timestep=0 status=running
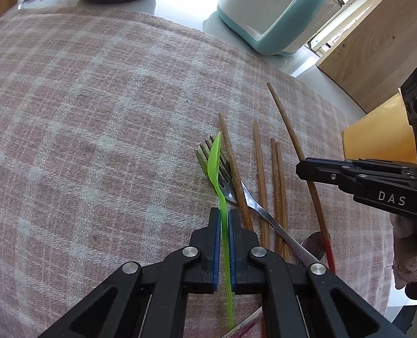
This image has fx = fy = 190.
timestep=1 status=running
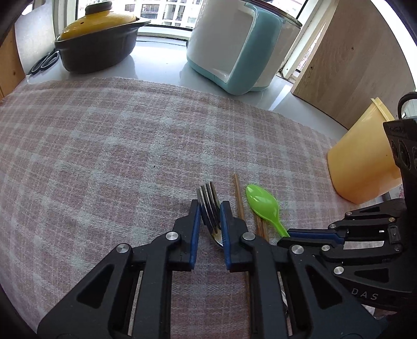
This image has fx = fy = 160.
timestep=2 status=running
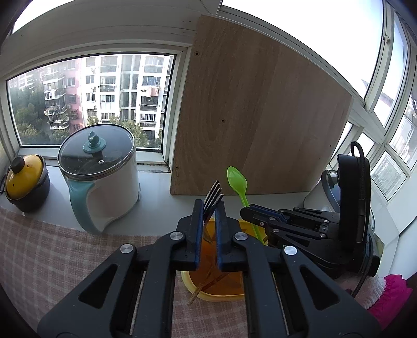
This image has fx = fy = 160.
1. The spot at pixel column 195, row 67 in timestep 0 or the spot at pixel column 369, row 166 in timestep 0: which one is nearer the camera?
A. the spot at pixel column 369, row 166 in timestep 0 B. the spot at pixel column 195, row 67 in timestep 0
A
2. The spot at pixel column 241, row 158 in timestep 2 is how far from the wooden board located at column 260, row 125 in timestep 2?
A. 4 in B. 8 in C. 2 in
A
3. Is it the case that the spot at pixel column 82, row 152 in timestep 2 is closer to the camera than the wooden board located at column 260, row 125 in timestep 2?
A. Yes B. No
A
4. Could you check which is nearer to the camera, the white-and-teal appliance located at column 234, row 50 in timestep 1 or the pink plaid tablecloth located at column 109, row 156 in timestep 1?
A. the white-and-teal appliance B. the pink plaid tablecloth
B
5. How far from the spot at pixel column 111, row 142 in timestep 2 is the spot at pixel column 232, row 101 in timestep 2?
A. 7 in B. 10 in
B
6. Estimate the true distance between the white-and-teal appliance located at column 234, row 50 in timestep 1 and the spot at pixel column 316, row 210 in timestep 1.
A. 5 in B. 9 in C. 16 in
B
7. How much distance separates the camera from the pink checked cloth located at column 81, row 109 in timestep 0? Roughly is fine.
5 in
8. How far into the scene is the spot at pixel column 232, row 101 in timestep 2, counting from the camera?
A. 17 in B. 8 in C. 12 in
C
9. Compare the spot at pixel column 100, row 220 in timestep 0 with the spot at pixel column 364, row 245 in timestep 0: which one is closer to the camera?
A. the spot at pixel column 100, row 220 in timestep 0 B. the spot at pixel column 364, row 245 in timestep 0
A
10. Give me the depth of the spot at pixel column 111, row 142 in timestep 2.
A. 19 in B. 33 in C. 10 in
C
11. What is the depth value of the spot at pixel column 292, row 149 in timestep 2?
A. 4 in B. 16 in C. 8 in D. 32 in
B
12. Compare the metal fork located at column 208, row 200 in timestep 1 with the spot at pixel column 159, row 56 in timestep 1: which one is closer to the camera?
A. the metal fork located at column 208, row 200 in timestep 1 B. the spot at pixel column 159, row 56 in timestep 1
A
